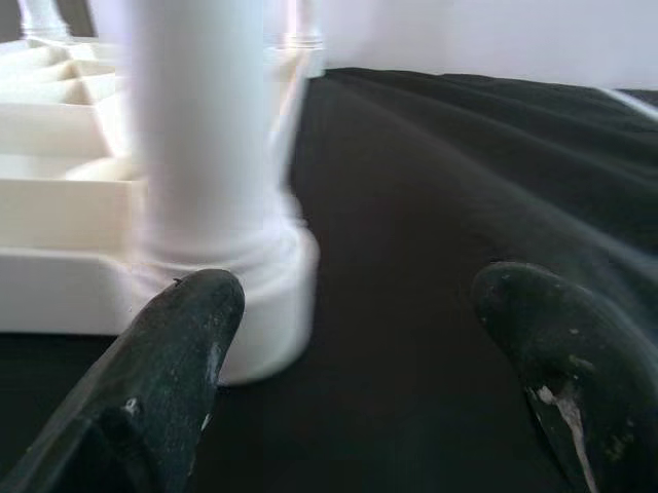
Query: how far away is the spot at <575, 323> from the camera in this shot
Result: It's roughly 7.0 centimeters from the lens.
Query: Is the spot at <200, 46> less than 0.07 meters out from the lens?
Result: no
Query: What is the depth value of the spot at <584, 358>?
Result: 6.5 centimeters from the camera.
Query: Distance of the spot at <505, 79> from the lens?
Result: About 51.7 centimeters.
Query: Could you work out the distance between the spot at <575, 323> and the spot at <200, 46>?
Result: About 9.4 centimeters, straight-line.
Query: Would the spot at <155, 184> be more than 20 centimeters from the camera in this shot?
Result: no
